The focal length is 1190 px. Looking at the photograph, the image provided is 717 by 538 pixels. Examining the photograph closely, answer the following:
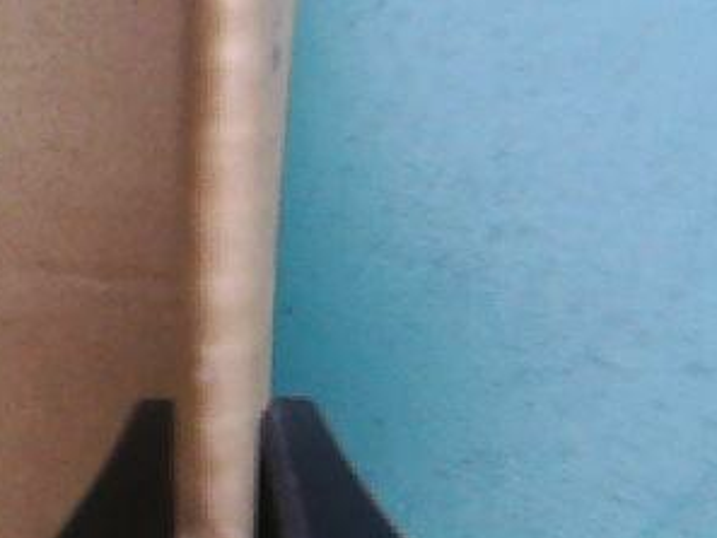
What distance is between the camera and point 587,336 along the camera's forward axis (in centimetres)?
26.5

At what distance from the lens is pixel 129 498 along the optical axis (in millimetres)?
97

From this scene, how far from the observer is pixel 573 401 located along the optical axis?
0.266m

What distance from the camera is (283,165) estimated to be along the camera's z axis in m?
0.259

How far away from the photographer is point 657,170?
0.263 meters

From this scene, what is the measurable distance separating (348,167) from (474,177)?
27mm

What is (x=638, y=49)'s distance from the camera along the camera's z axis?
10.25 inches

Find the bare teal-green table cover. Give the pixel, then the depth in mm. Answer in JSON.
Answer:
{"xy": [650, 133], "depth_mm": 262}

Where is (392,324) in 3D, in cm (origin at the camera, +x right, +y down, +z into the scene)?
(0.7, 1.2, 26.3)

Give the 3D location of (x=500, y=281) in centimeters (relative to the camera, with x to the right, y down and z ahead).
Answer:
(3.0, 0.2, 26.4)

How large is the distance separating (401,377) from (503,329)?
0.079 ft

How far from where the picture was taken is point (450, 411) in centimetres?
26.5

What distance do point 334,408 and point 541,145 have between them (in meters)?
0.072

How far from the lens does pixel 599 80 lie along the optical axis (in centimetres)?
26.1
